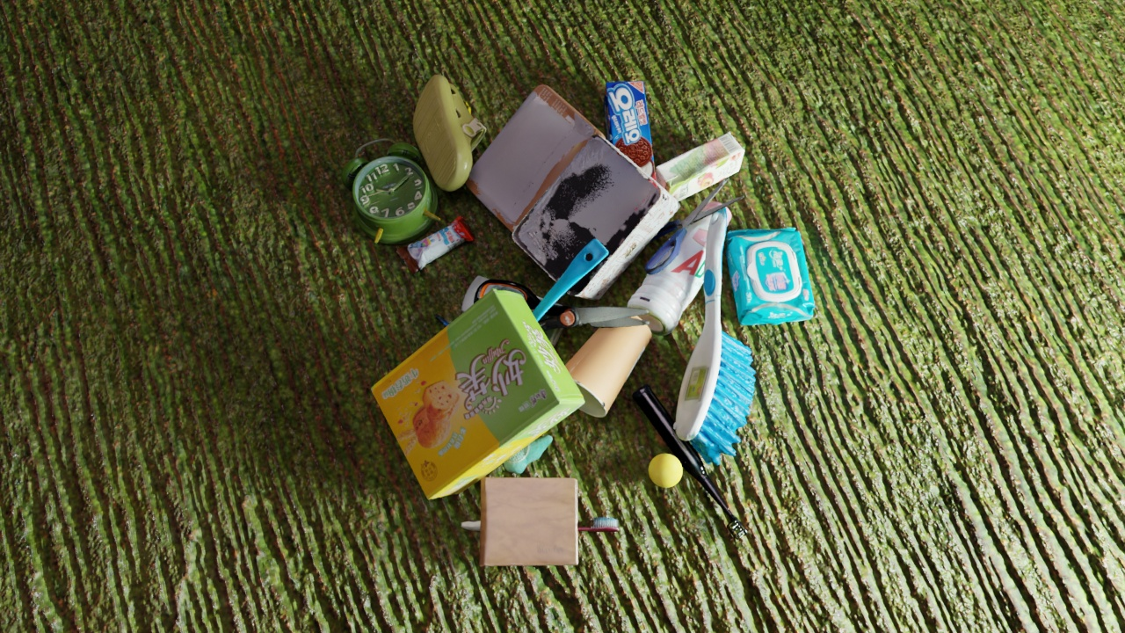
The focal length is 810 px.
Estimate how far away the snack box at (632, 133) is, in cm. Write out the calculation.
Opposite edges: (633, 80), (644, 172)
Real size parallel to the image plane ≈ 12.8 cm
Apparent size = √((644 - 633)² + (172 - 80)²) = 93 px
Distance from the camera = focal length · real size / apparent size = 810 · 12.8 / 93 = 111.5 cm
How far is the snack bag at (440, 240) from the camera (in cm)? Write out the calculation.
Opposite edges: (404, 261), (468, 228)
Real size parallel to the image plane ≈ 9.7 cm
Apparent size = √((468 - 404)² + (261 - 228)²) = 72 px
Distance from the camera = focal length · real size / apparent size = 810 · 9.7 / 72 = 109.1 cm
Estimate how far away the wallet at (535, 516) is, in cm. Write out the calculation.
Opposite edges: (480, 519), (577, 519)
Real size parallel to the image plane ≈ 11.3 cm
Apparent size = 577 - 480 = 97 px
Distance from the camera = focal length · real size / apparent size = 810 · 11.3 / 97 = 94.4 cm
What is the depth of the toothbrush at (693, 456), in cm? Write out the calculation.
Opposite edges: (638, 388), (744, 535)
Real size parallel to the image plane ≈ 21.8 cm
Apparent size = √((744 - 638)² + (535 - 388)²) = 181 px
Distance from the camera = focal length · real size / apparent size = 810 · 21.8 / 181 = 97.6 cm
